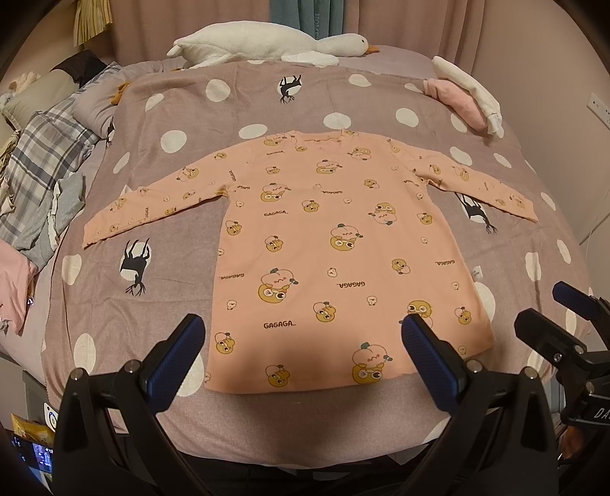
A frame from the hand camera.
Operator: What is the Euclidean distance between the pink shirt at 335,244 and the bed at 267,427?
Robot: 24.0 cm
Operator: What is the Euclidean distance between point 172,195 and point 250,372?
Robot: 33.6 cm
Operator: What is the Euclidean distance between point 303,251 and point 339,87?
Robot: 49.7 cm
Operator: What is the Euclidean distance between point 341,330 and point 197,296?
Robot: 18.3 cm
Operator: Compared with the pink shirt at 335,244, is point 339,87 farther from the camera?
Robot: yes
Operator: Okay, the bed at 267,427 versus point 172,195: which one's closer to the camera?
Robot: the bed at 267,427
